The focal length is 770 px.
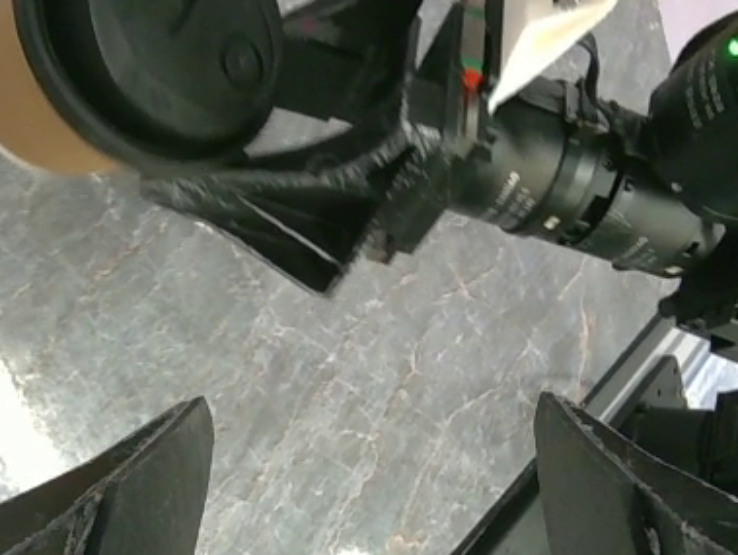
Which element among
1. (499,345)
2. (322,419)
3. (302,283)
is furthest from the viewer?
(499,345)

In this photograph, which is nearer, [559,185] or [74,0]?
[74,0]

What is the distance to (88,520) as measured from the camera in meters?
0.09

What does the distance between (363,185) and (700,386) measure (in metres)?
0.62

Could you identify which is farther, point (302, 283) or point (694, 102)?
point (302, 283)

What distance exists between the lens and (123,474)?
100 millimetres

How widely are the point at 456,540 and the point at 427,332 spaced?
0.432 ft

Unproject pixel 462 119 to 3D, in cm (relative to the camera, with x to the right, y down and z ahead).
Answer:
(2.7, -4.5, 22.4)

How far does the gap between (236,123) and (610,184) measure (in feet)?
0.43

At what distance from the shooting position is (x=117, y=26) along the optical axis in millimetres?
211

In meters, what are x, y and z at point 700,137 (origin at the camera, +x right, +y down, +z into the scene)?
(0.103, -0.044, 0.238)

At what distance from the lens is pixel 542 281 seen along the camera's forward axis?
55.6cm

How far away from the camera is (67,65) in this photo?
0.21m

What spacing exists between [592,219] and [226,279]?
17.0 cm

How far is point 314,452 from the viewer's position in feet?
1.27

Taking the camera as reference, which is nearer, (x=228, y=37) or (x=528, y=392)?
(x=228, y=37)

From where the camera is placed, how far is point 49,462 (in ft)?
0.96

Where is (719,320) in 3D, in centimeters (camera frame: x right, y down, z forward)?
(13.2, 1.6, 28.5)

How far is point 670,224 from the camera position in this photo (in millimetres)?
278

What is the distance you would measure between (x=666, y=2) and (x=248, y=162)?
645mm

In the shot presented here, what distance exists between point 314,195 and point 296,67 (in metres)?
0.07

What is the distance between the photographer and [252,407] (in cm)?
36.3

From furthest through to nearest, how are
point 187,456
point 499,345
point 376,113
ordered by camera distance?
point 499,345, point 376,113, point 187,456
